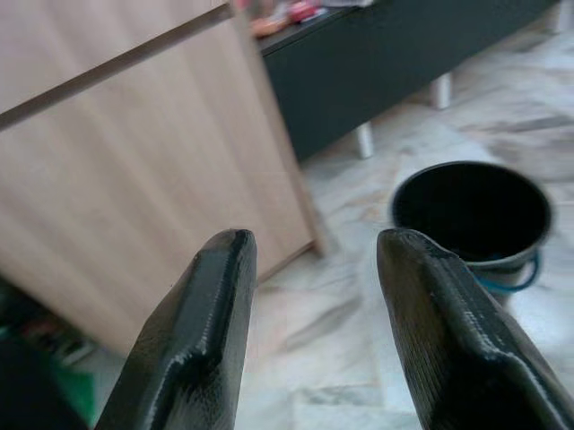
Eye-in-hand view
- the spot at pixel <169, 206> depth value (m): 0.737
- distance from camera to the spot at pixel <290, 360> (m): 0.886
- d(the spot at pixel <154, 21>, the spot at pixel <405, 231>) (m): 0.607
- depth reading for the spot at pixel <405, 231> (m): 0.094
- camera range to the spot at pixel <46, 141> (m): 0.567
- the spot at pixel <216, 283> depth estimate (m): 0.068
